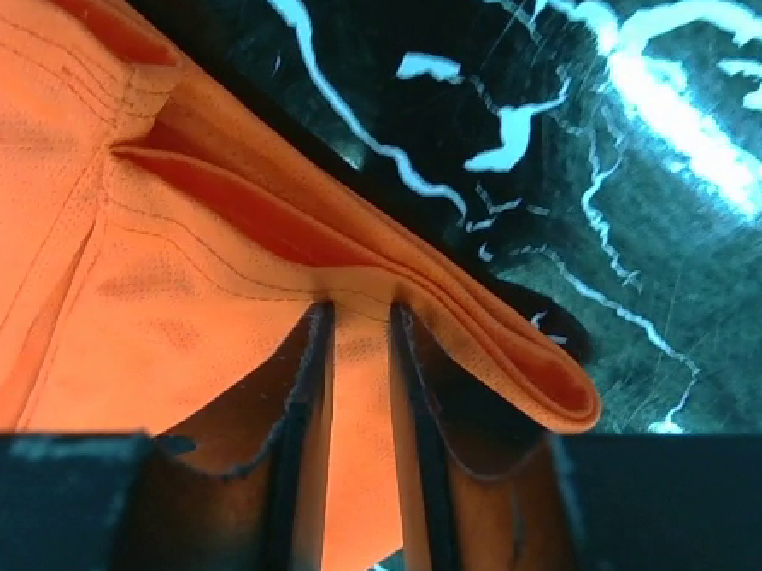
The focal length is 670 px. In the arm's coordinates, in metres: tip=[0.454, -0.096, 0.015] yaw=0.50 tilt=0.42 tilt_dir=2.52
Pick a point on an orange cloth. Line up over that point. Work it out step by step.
Orange cloth: at (65, 240)
Where the gripper would land: (359, 322)
Error right in the image ~ -0.063 m
Error up in the image ~ 0.018 m
Image right, in the arm's axes = (cos(yaw), sin(yaw)) = (cos(0.50), sin(0.50)) = (0.878, 0.479)
Image up, in the arm's axes = (-sin(yaw), cos(yaw)) = (-0.479, 0.878)
Move = error right * image right + error up * image up = -0.063 * (0.878, 0.479) + 0.018 * (-0.479, 0.878) = (-0.064, -0.014) m
Target = tip + move = (0.454, -0.096) + (-0.064, -0.014) = (0.390, -0.110) m
Length of the move = sqrt((-0.064)**2 + (-0.014)**2) = 0.066 m
Lined up to begin with (within 0.02 m)? 0.066 >= 0.02, so no
